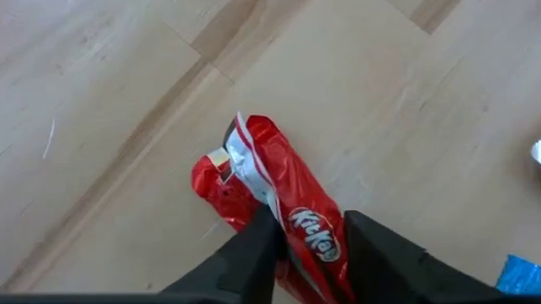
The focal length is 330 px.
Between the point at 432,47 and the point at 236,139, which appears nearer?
the point at 236,139

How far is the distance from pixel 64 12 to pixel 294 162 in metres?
0.10

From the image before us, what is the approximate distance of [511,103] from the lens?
12.2 centimetres

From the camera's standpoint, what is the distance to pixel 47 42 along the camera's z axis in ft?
0.40

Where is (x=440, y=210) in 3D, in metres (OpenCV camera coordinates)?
(0.061, 0.021, 0.117)

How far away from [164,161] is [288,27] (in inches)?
2.61

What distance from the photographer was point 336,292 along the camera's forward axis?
0.09 m

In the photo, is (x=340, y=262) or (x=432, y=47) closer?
(x=340, y=262)

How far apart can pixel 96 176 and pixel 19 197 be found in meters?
0.03

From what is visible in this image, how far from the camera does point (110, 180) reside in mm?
117

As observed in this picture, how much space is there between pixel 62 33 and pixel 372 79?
0.373ft

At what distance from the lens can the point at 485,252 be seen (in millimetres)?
115

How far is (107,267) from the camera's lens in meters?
0.11

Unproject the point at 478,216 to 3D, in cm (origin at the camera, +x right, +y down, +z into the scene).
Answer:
(7.5, 2.3, 11.7)

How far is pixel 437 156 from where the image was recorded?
0.391ft

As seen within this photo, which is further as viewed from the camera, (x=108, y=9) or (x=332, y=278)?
(x=108, y=9)

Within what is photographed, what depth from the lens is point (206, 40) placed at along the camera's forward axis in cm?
12.4

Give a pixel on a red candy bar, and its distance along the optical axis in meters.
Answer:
(258, 173), 0.098 meters
